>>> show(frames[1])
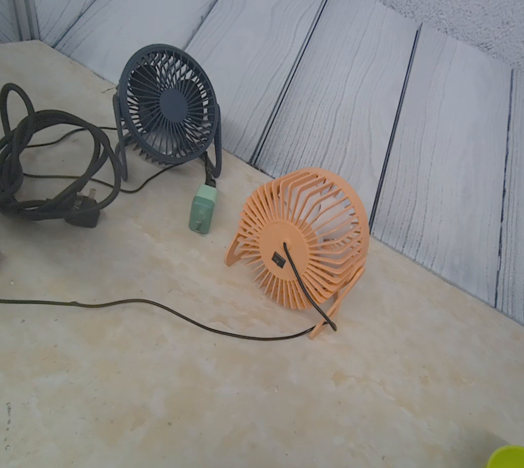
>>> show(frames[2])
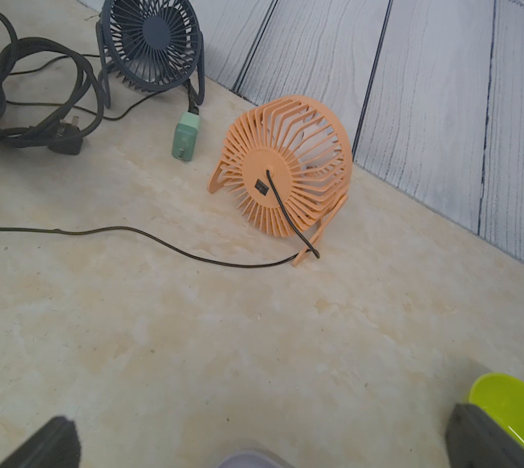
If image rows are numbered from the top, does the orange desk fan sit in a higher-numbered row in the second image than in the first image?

No

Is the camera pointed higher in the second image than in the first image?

No

